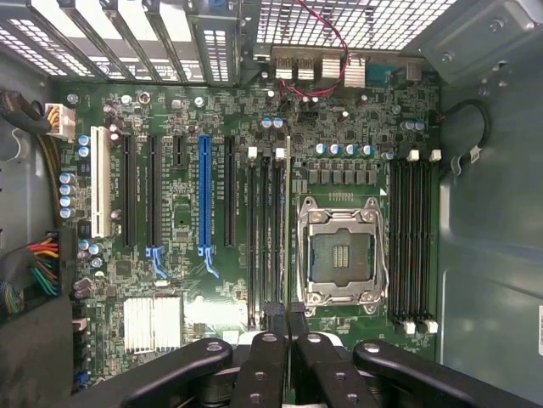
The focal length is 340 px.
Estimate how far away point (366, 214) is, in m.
0.292
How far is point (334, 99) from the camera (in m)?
0.292
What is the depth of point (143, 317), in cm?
27.1
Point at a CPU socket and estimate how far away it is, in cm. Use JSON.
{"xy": [340, 259], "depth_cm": 29.3}
